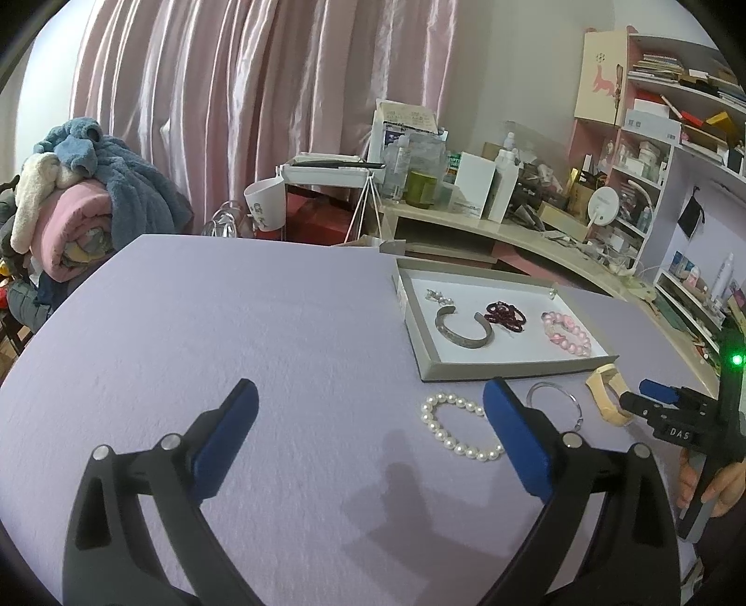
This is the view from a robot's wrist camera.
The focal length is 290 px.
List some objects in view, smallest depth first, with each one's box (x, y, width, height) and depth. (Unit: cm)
white pearl bracelet: [421, 393, 83, 69], 21.9 cm
silver bangle bracelet: [435, 305, 58, 44], 29.5 cm
shallow white box: [394, 258, 223, 123], 30.3 cm
dark red bead bracelet: [484, 302, 43, 31], 35.4 cm
pink bead bracelet: [541, 312, 50, 45], 35.5 cm
white cup: [244, 175, 43, 57], 56.2 cm
white bottle: [487, 150, 32, 73], 74.4 cm

